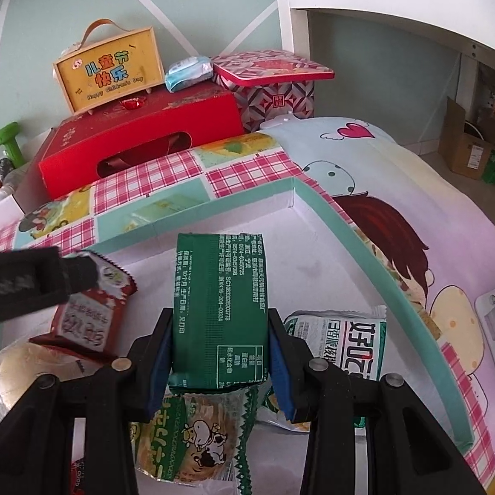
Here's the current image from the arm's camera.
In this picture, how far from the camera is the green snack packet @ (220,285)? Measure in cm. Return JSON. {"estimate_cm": 10.9}
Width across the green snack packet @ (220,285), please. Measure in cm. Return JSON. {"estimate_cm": 3.8}
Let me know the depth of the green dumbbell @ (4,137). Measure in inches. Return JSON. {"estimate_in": 16.0}
